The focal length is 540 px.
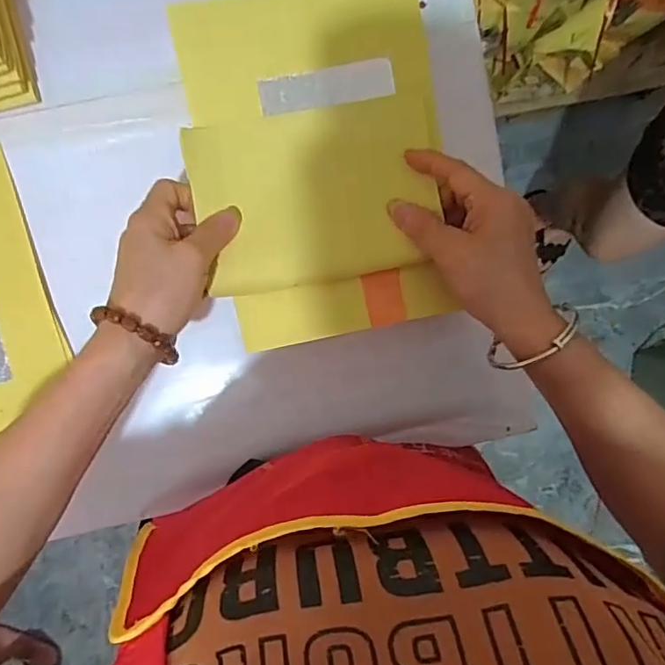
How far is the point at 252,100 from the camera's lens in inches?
14.36

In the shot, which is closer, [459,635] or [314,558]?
[459,635]

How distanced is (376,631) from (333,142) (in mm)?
302

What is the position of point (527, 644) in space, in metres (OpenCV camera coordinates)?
(0.061, 0.098, 0.167)

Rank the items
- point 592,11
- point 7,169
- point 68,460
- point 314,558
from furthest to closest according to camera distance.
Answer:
point 592,11 > point 7,169 > point 68,460 > point 314,558

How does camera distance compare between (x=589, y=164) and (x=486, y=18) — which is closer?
(x=486, y=18)

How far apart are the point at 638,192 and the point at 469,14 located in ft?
1.599

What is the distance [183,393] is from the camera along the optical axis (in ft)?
1.442

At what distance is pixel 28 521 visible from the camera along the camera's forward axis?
27.6 centimetres

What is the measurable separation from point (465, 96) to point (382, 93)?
0.339ft

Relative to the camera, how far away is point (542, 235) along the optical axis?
52.95 inches

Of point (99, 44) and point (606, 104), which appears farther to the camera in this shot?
point (606, 104)

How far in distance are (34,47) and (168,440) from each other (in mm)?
309

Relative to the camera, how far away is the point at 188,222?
13.87 inches

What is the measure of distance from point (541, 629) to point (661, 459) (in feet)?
0.624

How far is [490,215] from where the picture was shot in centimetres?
32.9

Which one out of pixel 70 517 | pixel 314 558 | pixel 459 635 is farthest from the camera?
pixel 70 517

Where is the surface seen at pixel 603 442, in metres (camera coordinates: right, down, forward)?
(0.162, 0.067, 0.330)

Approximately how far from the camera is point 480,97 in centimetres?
44.0

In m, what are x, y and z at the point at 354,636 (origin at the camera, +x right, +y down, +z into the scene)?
(0.007, 0.099, 0.172)

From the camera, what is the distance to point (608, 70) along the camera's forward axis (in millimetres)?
1235

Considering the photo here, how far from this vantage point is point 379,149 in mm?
372

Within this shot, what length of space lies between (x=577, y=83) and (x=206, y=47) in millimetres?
1103
